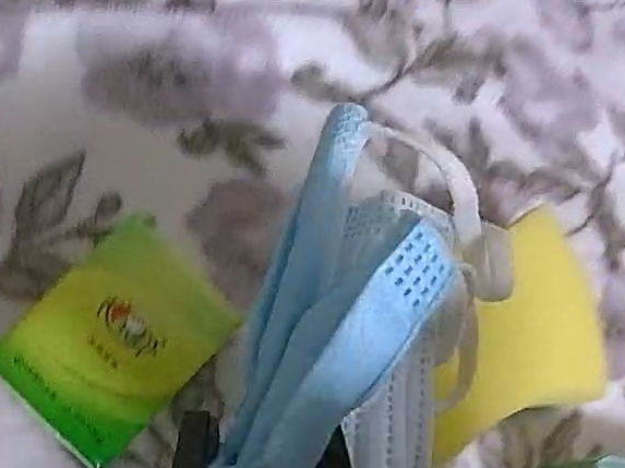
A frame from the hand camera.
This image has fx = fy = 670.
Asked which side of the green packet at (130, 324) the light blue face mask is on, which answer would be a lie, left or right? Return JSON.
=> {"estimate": "left"}
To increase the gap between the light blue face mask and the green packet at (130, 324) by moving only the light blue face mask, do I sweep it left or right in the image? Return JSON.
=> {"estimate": "right"}
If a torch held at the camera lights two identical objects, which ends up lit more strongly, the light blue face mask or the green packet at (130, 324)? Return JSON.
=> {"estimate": "the light blue face mask"}
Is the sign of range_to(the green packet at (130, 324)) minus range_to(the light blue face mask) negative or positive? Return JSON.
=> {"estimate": "positive"}
